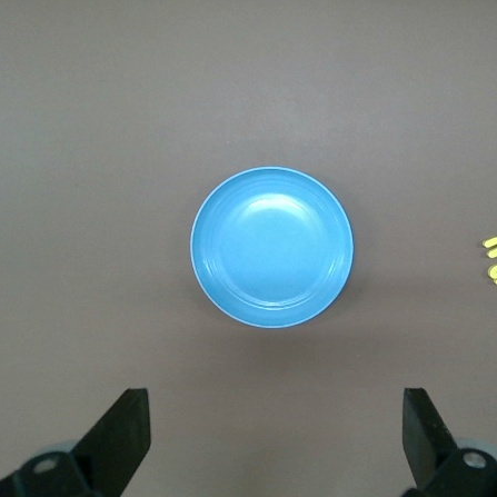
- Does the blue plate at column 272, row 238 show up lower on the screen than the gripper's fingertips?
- No.
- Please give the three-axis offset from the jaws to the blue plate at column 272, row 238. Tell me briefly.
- About 0.030 meters left, 0.025 meters up and 0.381 meters forward.
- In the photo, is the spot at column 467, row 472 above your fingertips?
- No.
